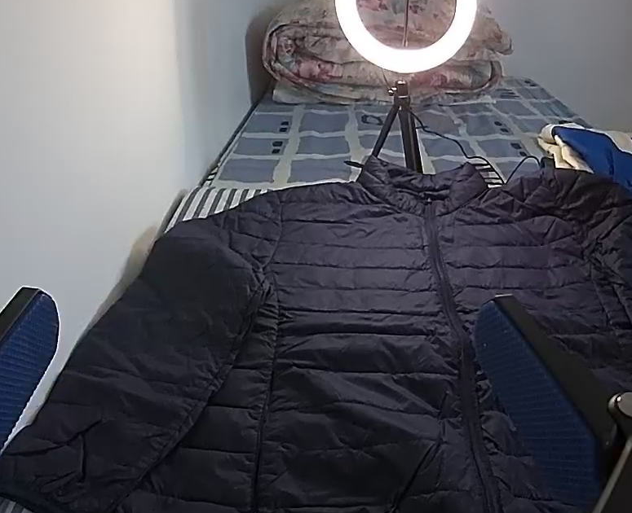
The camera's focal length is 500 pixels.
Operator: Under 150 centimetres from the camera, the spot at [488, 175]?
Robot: yep
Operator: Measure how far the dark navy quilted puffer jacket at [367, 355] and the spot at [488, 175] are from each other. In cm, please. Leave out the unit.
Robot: 61.7
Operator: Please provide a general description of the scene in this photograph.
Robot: A dark quilted jacket is spread out across a bed with patterned and striped coverings, and two blue gripper fingers with black edges extend into the foreground. Behind the jacket are a ring-shaped lamp on a tripod and a bundle of floral bedding. Blue and off-white fabric lies at the right, and a pale wall stands on the left.
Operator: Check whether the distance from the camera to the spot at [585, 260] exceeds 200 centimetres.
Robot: nope
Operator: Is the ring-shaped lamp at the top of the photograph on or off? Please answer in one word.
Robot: On
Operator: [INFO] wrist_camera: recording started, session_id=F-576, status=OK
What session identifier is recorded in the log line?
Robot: The session identifier is F-576.
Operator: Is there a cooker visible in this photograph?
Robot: No, there is not.
